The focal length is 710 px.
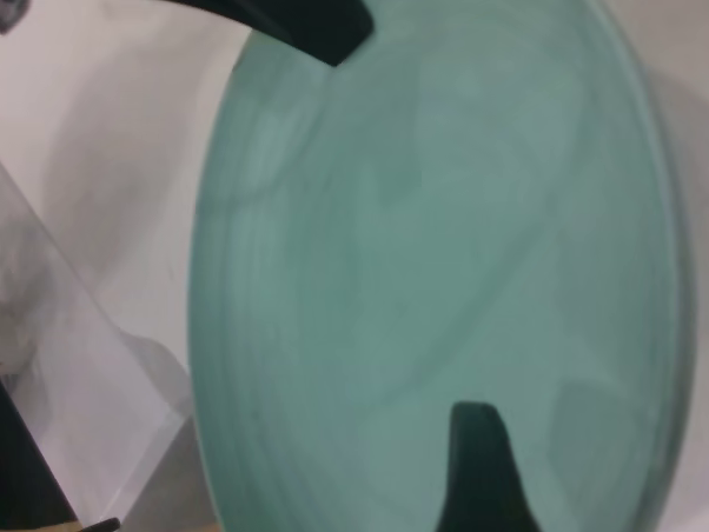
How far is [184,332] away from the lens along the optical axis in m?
0.417

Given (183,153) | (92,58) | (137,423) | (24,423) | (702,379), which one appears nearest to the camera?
(702,379)

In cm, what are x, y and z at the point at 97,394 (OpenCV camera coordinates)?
(-36.1, 18.1, 100.2)

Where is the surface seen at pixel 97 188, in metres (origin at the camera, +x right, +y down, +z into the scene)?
(-0.172, -0.052, 0.478)

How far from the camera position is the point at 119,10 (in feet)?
1.566

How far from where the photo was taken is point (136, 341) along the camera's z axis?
0.966 m

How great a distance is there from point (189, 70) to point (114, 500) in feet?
2.341

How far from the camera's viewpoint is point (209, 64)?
42.3 centimetres

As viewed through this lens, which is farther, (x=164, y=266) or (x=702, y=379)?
(x=164, y=266)

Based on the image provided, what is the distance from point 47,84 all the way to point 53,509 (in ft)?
2.444

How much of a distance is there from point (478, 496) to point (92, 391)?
1.002m

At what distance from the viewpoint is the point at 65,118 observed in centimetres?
50.7

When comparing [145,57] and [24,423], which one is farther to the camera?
[24,423]

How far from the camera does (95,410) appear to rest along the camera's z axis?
99.9 cm

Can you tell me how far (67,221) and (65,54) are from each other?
0.121 meters

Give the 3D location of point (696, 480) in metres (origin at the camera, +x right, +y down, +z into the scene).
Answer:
(0.121, 0.076, 0.258)

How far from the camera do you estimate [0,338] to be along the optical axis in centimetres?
114.4

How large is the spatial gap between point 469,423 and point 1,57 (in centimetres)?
57.0

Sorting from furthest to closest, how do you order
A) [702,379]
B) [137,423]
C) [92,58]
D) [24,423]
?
[24,423] → [137,423] → [92,58] → [702,379]

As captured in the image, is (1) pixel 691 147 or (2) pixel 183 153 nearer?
(1) pixel 691 147

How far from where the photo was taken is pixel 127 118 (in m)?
0.464

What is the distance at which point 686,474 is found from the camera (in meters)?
0.260
